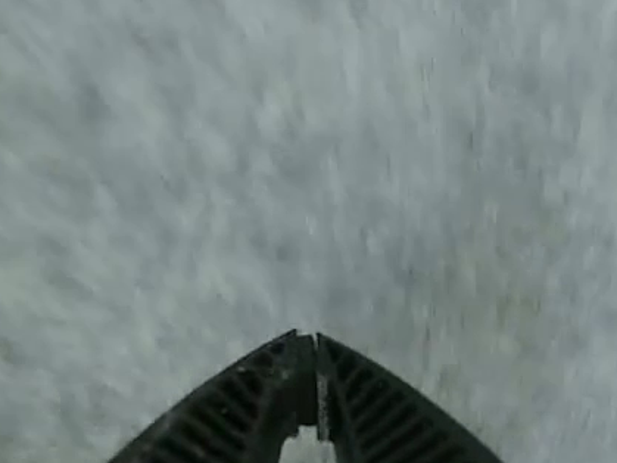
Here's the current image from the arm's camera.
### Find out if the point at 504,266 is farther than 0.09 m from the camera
yes

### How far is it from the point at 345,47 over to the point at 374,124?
0.025 m

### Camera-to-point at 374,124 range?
0.209 m

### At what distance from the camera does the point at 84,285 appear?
0.180 m

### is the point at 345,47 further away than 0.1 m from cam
yes

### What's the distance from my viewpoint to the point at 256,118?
0.197 m

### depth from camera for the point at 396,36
0.213 m

